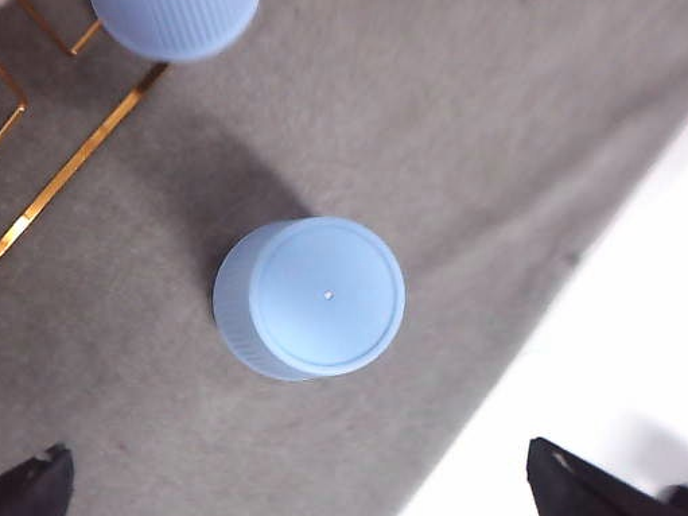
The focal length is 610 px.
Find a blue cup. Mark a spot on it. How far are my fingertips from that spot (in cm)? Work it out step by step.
Where the fingertips would meet: at (307, 458), depth ≈ 12.3 cm
Blue cup: at (308, 290), depth ≈ 21.5 cm
Ahead = object depth − fingertip depth = 21.5 − 12.3 = 9.2 cm
Right of the fingertips ≈ 0.1 cm
Down from the fingertips ≈ -3.7 cm
Straight-line distance = √(ahead² + right² + down²) = √(9.2² + 0.1² + (-3.7)²) = 9.9 cm
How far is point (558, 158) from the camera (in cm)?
36.6
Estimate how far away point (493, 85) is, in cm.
36.2
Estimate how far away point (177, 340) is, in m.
0.334
